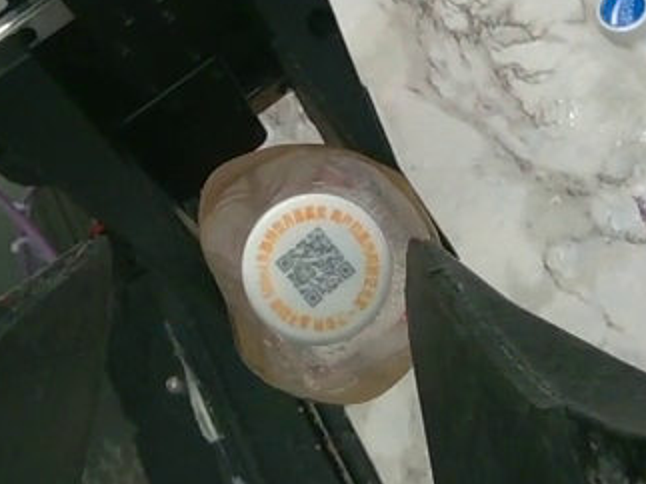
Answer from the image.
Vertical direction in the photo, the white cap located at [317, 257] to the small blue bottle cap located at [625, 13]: up.
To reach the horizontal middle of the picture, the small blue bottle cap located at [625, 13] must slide left.
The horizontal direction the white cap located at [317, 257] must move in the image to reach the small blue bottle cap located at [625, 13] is right.
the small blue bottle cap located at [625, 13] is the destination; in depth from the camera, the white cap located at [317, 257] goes farther
